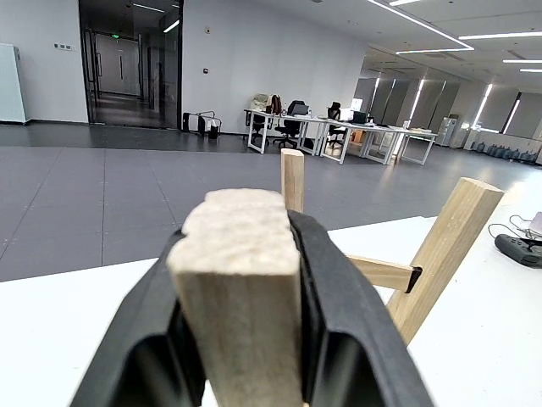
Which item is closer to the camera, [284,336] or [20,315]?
[284,336]

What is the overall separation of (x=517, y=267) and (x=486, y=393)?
412 millimetres

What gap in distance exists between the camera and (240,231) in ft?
0.219

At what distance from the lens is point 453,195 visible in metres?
0.188

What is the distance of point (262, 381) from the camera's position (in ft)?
0.224

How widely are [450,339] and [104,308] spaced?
0.444 metres

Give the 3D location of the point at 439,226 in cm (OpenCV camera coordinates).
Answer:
(12.8, 0.9, 19.4)

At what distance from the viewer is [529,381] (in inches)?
11.60

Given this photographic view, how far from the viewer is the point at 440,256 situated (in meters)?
0.189

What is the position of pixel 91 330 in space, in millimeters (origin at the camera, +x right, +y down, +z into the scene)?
(-195, 128, 282)

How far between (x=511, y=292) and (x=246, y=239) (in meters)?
0.604

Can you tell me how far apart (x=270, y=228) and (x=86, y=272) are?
0.395m

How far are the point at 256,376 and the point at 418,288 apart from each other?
0.588 feet

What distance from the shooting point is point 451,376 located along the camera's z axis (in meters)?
0.291

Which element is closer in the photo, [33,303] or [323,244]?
[323,244]

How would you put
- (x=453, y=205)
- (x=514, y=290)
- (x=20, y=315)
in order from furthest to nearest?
1. (x=514, y=290)
2. (x=20, y=315)
3. (x=453, y=205)

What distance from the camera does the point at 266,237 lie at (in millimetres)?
65

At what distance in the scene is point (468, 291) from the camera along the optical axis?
1.455ft

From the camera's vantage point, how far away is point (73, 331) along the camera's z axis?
0.277 meters

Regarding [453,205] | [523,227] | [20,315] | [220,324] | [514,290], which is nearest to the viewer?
[220,324]

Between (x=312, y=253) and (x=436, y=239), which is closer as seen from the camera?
(x=312, y=253)

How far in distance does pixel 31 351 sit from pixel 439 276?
37.8 centimetres

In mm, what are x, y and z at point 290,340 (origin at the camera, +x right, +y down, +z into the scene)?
(5, 30, 61)
